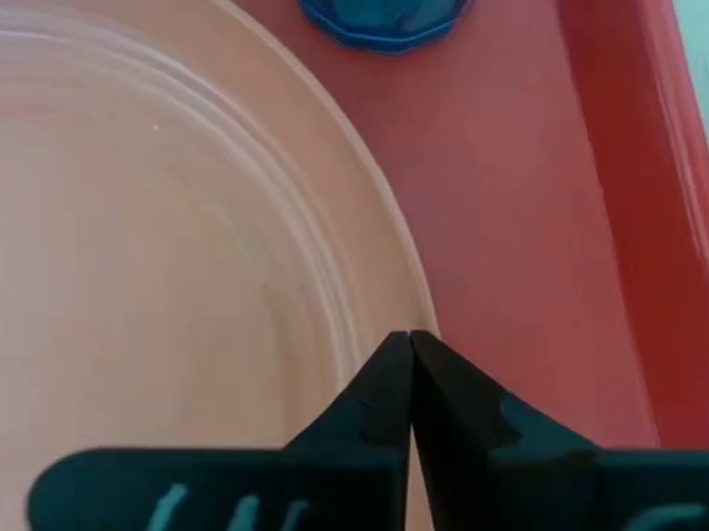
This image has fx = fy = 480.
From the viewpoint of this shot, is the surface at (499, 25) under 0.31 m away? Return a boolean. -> true
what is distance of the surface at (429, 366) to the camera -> Close to 0.084 m.
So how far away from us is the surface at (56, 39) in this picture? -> The camera is 0.140 m from the surface at (56, 39).
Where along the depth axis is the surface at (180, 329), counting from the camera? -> Somewhere near 0.142 m.
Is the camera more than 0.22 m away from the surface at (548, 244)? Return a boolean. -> false
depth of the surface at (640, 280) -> 0.142 m.
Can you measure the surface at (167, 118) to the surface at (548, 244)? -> roughly 0.121 m
